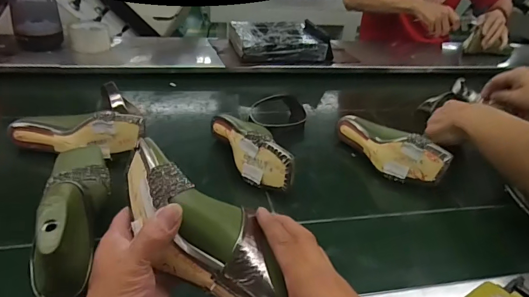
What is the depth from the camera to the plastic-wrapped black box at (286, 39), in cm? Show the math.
Opposite edges: (228, 41), (330, 39)
Real size across the line of sight ~ 28.8 cm
Apparent size = sqrt((330 - 228)**2 + (41 - 39)**2) = 102 px
Focal length ~ 390 px
Distance = focal length * real size / apparent size = 390 * 28.8 / 102 = 110.1 cm
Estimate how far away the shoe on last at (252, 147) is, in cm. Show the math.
Opposite edges: (217, 114), (288, 188)
Real size across the line of sight ~ 17.1 cm
Apparent size = sqrt((288 - 217)**2 + (188 - 114)**2) = 103 px
Distance = focal length * real size / apparent size = 390 * 17.1 / 103 = 64.7 cm
